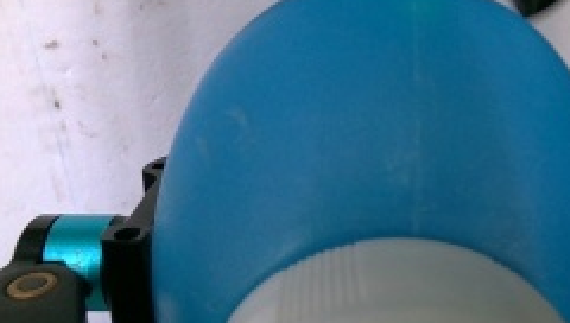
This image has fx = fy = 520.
Give an estimate of the distance between the spot at <229, 22> and the blue shoulder located at <383, 153>. Give it in mm.
Roughly 209 mm in a straight line.
Is the camera more than 200 mm away from the blue shoulder located at <383, 153>? Reply YES or NO.
NO
How far from the camera would you say the spot at <245, 217> is in mm?
The camera is 78 mm from the spot at <245, 217>.
